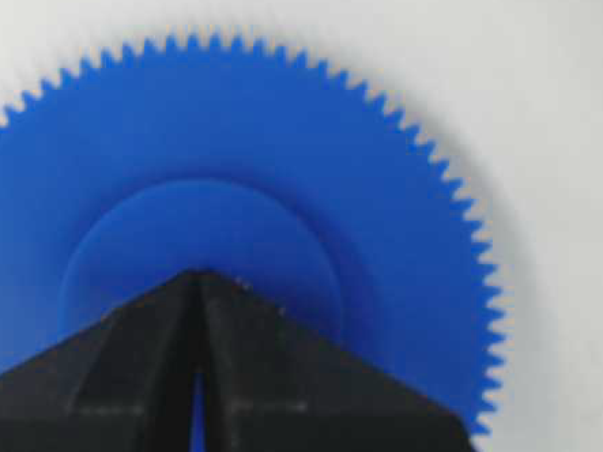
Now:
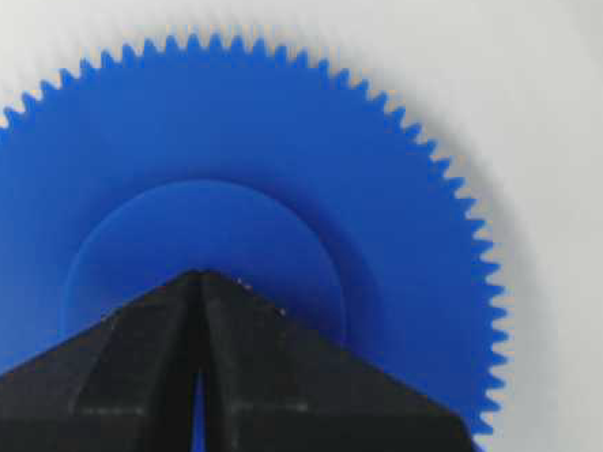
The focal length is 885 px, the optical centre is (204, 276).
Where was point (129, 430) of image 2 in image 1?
on the gripper
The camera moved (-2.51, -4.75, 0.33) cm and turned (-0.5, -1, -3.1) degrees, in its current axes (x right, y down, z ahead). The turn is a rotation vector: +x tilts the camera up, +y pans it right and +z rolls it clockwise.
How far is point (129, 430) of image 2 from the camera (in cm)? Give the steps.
In image 1: it moves with the camera, so can't triangulate
Estimated depth ≈ 8.2 cm
